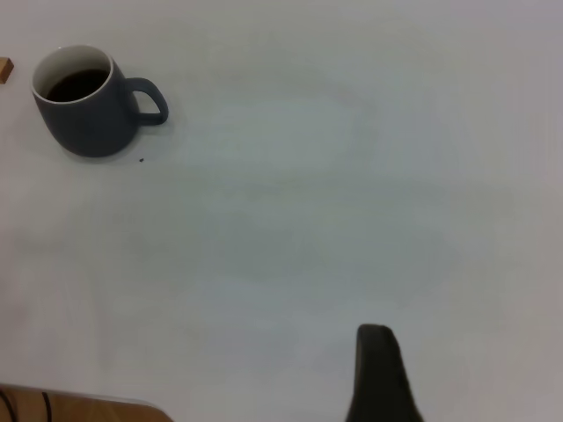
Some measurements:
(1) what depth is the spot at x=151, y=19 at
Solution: 693 mm.
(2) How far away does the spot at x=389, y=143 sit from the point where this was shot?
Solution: 591 mm.
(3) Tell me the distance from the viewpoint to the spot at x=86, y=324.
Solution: 495 mm.
